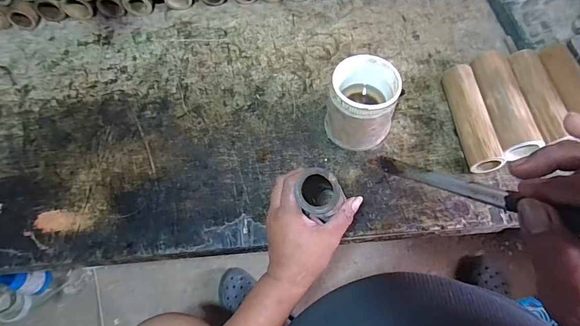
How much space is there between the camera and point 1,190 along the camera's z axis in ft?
2.01

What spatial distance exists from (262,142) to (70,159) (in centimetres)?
33.2

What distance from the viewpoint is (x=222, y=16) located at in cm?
76.1

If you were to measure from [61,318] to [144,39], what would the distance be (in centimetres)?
85.0

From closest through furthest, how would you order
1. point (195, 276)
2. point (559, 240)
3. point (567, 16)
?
point (559, 240) < point (567, 16) < point (195, 276)

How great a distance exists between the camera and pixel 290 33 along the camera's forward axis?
730 mm

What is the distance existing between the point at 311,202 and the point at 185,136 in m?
0.34

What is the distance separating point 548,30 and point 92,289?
4.241 feet

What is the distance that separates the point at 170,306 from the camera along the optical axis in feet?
3.38

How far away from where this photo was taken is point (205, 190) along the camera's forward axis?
1.935ft

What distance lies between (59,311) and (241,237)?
0.85 metres

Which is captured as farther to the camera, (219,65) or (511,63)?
(219,65)

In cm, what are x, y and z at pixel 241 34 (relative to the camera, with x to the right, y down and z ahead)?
(-9.7, -25.6, 73.4)

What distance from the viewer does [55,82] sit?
0.71 meters

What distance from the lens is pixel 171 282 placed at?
3.448 ft

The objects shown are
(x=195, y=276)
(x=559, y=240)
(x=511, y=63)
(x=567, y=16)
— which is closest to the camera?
(x=559, y=240)

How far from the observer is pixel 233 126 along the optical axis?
2.094ft

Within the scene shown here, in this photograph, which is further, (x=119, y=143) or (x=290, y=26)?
(x=290, y=26)

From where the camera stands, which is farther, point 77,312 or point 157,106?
point 77,312

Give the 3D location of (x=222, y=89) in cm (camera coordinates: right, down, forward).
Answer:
(-12.3, -13.3, 67.3)

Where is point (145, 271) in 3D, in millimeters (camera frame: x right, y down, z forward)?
(-417, 315, 1070)

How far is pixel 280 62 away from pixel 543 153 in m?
0.54

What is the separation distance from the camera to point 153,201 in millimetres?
588
